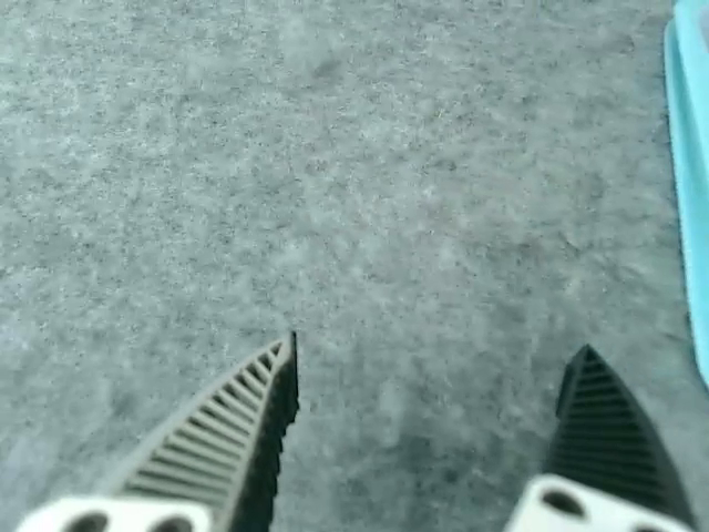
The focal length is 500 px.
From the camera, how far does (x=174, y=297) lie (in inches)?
6.34

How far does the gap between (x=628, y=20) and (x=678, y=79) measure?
1.46 inches

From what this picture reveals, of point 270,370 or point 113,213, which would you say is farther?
point 113,213

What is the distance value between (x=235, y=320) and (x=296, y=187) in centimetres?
5.0

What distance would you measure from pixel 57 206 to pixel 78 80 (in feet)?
0.173

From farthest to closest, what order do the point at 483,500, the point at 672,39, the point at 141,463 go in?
1. the point at 672,39
2. the point at 483,500
3. the point at 141,463

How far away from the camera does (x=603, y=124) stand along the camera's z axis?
0.190 metres

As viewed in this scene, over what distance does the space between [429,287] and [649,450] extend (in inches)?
3.41

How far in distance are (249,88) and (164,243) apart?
2.64 inches

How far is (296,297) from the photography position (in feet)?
0.531

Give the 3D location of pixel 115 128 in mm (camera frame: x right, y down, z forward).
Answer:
(-83, -49, 182)

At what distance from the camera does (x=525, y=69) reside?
0.198 metres

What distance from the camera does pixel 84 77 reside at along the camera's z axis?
190 mm

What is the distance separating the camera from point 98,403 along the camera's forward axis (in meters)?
0.150

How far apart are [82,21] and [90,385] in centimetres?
14.3

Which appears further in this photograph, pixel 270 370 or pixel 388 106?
pixel 388 106

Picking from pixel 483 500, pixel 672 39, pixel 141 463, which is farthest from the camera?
pixel 672 39

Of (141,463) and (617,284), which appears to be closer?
(141,463)

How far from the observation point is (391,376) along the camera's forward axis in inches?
6.13

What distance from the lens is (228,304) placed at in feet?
0.527

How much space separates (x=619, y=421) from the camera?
93mm

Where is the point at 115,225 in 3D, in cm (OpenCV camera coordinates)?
(-7.7, -1.3, 16.9)

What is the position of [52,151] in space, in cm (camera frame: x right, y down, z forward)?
(-10.4, -4.0, 17.9)
